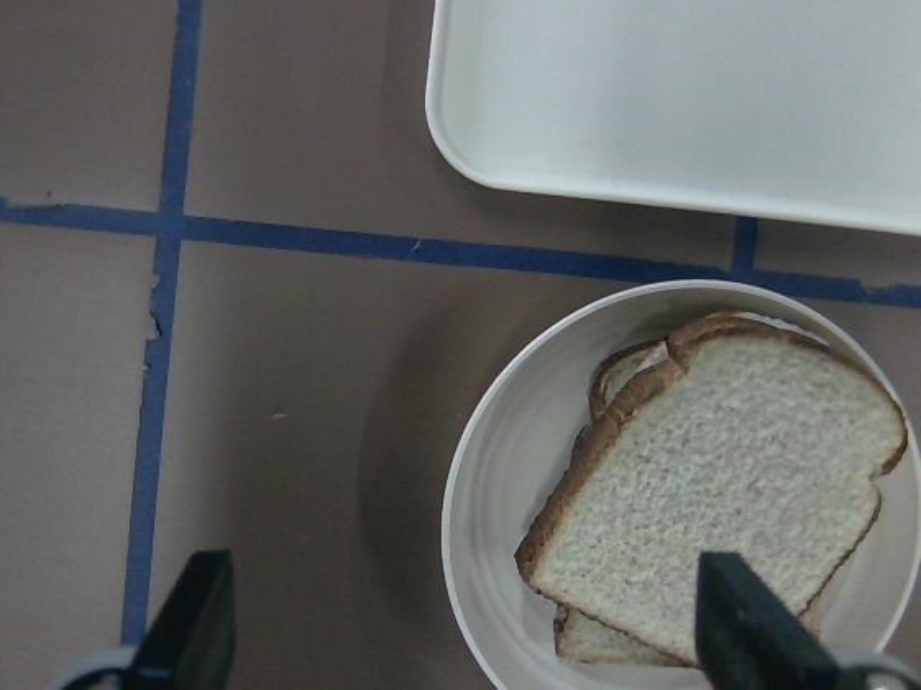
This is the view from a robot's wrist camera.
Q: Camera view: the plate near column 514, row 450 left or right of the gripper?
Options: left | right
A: right
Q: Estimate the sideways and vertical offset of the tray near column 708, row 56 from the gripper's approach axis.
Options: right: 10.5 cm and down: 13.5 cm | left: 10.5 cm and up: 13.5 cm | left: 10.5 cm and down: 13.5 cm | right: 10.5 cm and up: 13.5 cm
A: right: 10.5 cm and up: 13.5 cm
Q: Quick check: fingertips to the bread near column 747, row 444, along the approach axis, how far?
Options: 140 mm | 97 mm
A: 97 mm
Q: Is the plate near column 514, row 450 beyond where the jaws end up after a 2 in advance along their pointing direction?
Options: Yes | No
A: Yes
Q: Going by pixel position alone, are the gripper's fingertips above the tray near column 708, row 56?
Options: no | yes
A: no
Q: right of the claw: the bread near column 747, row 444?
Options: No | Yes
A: Yes
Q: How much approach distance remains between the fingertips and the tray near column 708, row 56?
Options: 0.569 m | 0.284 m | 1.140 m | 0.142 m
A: 0.142 m
